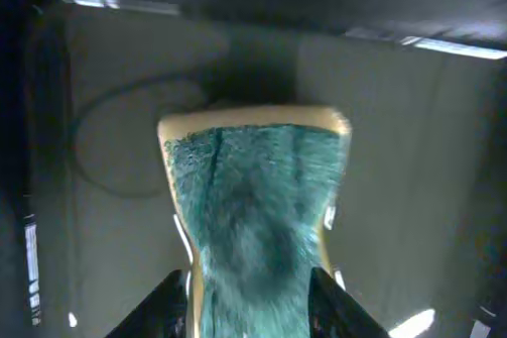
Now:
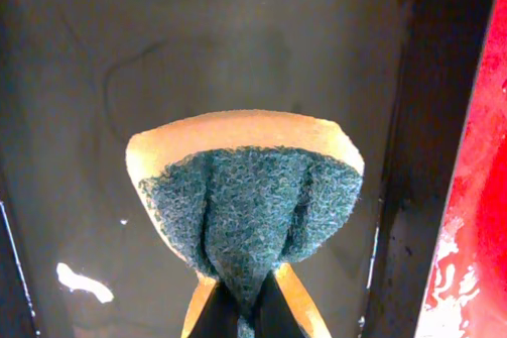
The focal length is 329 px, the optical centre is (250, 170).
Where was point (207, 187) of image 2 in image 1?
moved
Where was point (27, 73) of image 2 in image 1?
[91, 177]
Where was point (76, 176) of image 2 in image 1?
[125, 290]
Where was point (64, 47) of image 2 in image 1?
[140, 155]
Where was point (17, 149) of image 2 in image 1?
[62, 256]
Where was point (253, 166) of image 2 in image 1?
moved
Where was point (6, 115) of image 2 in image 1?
[57, 219]
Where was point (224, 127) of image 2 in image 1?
moved
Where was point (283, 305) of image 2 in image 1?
on the gripper
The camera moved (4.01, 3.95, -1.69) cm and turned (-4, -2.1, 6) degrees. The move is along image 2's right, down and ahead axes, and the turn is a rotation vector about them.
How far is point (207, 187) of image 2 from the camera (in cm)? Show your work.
Same point in image 1: it moved, so can't triangulate
Depth: about 7.4 cm
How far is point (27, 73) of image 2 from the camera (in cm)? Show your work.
Same point in image 1: (91, 177)
Lens distortion: small
Without the rotation = (91, 177) rotated by (4, 2.1, -6) degrees = (106, 170)
Disparity in y = 170 - 73 = 97 px
Pixels from centre = 170 - 170 = 0 px
Depth = (focal length * move down - pixels from centre * move ahead) / disparity = (329 * 3.95 - 0 * (-1.69)) / 97 = (1299.55 - 0) / 97 = 1299.55 / 97 = 13.4 cm
